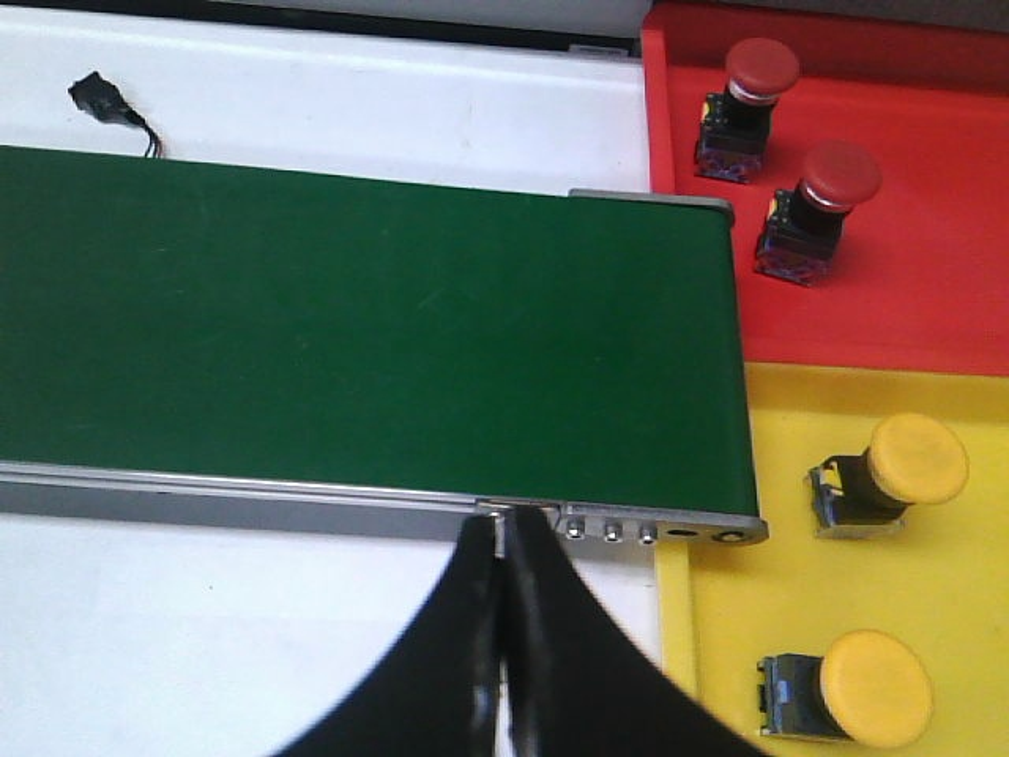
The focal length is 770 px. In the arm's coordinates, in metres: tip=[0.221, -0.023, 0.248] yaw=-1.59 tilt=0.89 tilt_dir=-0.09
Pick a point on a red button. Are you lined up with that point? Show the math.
Red button: at (762, 63)
Where the gripper would land if it went straight down: (472, 727)
Gap right in the picture ≈ 0.145 m
Gap up in the picture ≈ 0.301 m
Picture right, in the arm's axes = (cos(yaw), sin(yaw)) = (cos(-1.59), sin(-1.59)) = (-0.019, -1.000)
Picture up, in the arm's axes = (-sin(yaw), cos(yaw)) = (1.000, -0.019)
Move = gap right * picture right + gap up * picture up = 0.145 * (-0.019, -1.000) + 0.301 * (1.000, -0.019) = (0.298, -0.151) m
Goal = tip + move = (0.221, -0.023) + (0.298, -0.151) = (0.519, -0.174) m
Length of the move = sqrt(0.298^2 + (-0.151)^2) = 0.334 m
Lined up (within 0.02 m)? 0.334 >= 0.02, so no
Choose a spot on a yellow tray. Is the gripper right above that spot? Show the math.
Yellow tray: at (930, 584)
Where the gripper would land if it went straight down: (472, 727)
Gap right in the picture ≈ 0.209 m
Gap up in the picture ≈ 0.058 m
Picture right, in the arm's axes = (cos(yaw), sin(yaw)) = (cos(-1.59), sin(-1.59)) = (-0.019, -1.000)
Picture up, in the arm's axes = (-sin(yaw), cos(yaw)) = (1.000, -0.019)
Move = gap right * picture right + gap up * picture up = 0.209 * (-0.019, -1.000) + 0.058 * (1.000, -0.019) = (0.054, -0.210) m
Goal = tip + move = (0.221, -0.023) + (0.054, -0.210) = (0.275, -0.233) m
Length of the move = sqrt(0.054^2 + (-0.210)^2) = 0.217 m
Lined up (within 0.02 m)? 0.217 >= 0.02, so no
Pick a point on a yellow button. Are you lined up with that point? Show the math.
Yellow button: at (874, 682)
Where the gripper would land if it went straight down: (472, 727)
Gap right in the picture ≈ 0.133 m
Gap up in the picture ≈ 0.007 m
Picture right, in the arm's axes = (cos(yaw), sin(yaw)) = (cos(-1.59), sin(-1.59)) = (-0.019, -1.000)
Picture up, in the arm's axes = (-sin(yaw), cos(yaw)) = (1.000, -0.019)
Move = gap right * picture right + gap up * picture up = 0.133 * (-0.019, -1.000) + 0.007 * (1.000, -0.019) = (0.004, -0.133) m
Goal = tip + move = (0.221, -0.023) + (0.004, -0.133) = (0.225, -0.156) m
Length of the move = sqrt(0.004^2 + (-0.133)^2) = 0.133 m
Lined up (within 0.02 m)? 0.133 >= 0.02, so no
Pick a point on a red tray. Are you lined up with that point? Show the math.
Red tray: at (912, 298)
Where the gripper would land if it went straight down: (472, 727)
Gap right in the picture ≈ 0.241 m
Gap up in the picture ≈ 0.213 m
Picture right, in the arm's axes = (cos(yaw), sin(yaw)) = (cos(-1.59), sin(-1.59)) = (-0.019, -1.000)
Picture up, in the arm's axes = (-sin(yaw), cos(yaw)) = (1.000, -0.019)
Move = gap right * picture right + gap up * picture up = 0.241 * (-0.019, -1.000) + 0.213 * (1.000, -0.019) = (0.208, -0.245) m
Goal = tip + move = (0.221, -0.023) + (0.208, -0.245) = (0.429, -0.268) m
Length of the move = sqrt(0.208^2 + (-0.245)^2) = 0.321 m
Lined up (within 0.02 m)? 0.321 >= 0.02, so no
